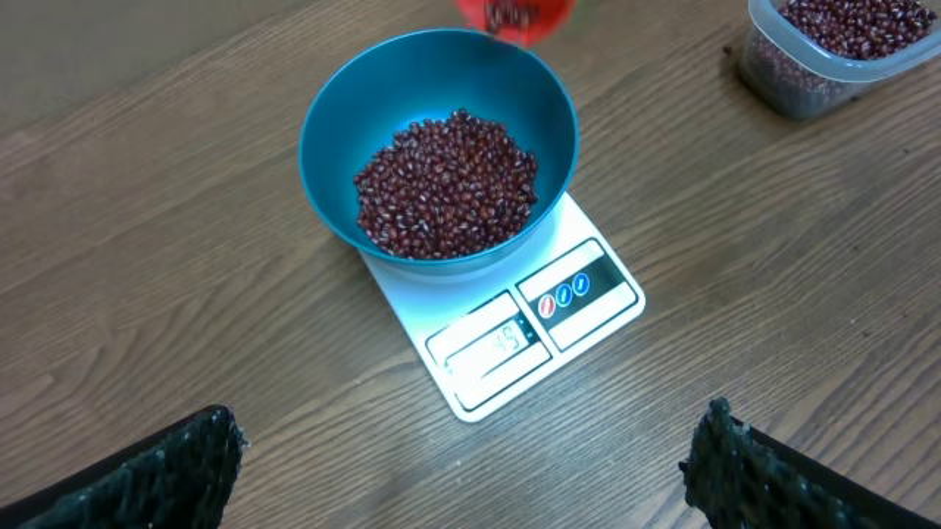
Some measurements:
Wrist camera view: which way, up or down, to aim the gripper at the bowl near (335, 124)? up
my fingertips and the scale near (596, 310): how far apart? approximately 9.7 in
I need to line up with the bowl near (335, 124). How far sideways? left 3.5 in
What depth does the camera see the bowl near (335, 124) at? approximately 12.4 in
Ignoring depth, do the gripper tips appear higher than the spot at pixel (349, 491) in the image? yes
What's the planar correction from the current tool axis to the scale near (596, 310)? right 3.3 in, down 3.9 in
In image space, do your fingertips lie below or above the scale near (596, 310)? below
